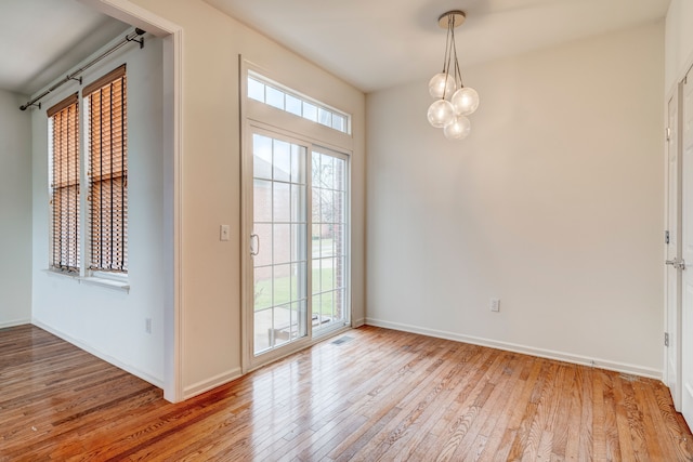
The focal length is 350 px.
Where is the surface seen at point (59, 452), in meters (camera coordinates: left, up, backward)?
(1.54, -1.19, -1.87)

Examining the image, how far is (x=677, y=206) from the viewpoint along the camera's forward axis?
7.49 ft

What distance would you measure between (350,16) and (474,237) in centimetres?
233

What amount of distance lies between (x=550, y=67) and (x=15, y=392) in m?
5.10

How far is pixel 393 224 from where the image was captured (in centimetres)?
412

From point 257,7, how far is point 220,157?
3.80ft

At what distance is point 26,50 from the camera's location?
3285 mm

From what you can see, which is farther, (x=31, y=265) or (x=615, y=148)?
(x=31, y=265)

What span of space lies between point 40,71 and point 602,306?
6.03 m

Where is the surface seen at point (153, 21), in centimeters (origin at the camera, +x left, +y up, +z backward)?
(124, 134, -224)

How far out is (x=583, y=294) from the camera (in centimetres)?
309

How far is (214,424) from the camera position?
2125mm

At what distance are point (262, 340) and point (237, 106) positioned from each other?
199 centimetres

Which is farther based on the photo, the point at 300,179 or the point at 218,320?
the point at 300,179

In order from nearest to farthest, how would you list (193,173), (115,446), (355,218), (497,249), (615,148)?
(115,446), (193,173), (615,148), (497,249), (355,218)

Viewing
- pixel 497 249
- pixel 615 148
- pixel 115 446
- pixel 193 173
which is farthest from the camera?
pixel 497 249

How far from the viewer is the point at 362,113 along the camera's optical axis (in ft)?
14.1

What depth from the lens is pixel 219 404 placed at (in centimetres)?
237

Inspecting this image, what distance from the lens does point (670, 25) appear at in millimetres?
2549

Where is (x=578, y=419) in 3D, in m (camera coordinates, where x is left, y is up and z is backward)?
(-1.46, -1.19, -2.20)

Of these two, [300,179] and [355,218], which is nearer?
[300,179]

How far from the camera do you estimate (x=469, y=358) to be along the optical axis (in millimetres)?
3227

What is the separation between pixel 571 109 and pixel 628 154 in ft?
1.95
